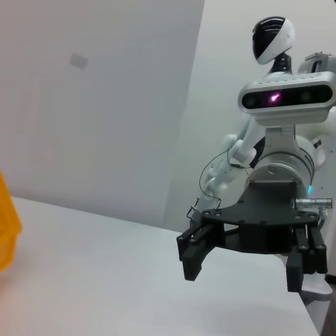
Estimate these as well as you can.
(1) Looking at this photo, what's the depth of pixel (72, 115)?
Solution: 77.4 cm.
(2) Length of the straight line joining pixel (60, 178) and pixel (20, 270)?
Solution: 32.4 cm.
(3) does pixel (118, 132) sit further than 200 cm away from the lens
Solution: No.
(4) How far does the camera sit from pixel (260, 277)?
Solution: 61.7 cm.
